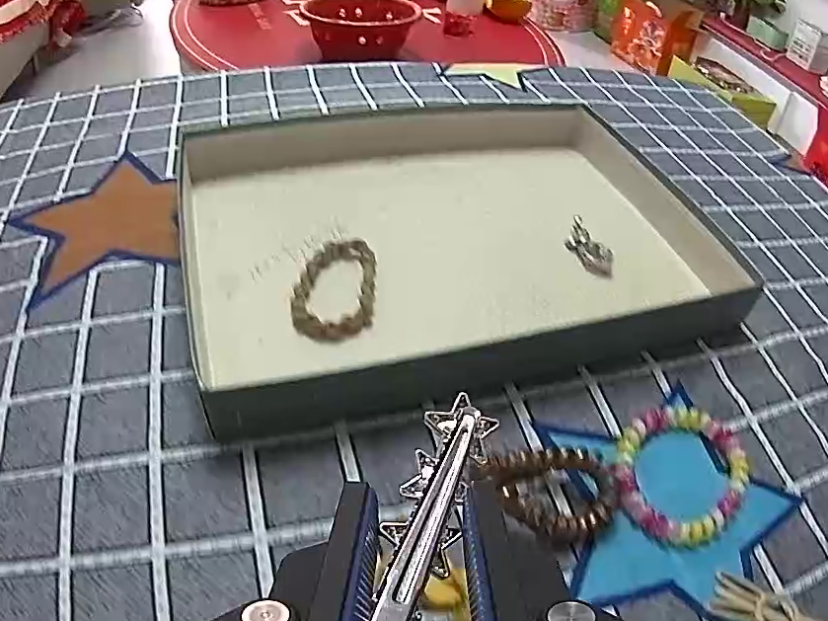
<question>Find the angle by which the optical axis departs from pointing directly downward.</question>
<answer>Approx. 47°</answer>
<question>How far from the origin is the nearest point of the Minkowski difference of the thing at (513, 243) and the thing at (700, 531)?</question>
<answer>Approx. 31 millimetres</answer>
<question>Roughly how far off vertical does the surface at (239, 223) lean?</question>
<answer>Approx. 89°</answer>
